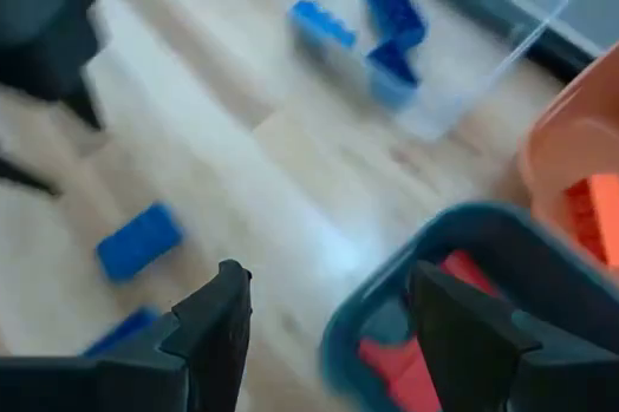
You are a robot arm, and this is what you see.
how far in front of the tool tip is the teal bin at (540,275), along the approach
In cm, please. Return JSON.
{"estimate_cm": 10.9}
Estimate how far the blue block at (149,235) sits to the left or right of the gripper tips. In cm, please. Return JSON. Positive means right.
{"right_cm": -12.2}
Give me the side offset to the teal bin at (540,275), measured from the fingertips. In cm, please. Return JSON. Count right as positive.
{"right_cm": 14.1}
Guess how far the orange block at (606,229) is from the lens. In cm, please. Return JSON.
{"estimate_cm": 24.8}
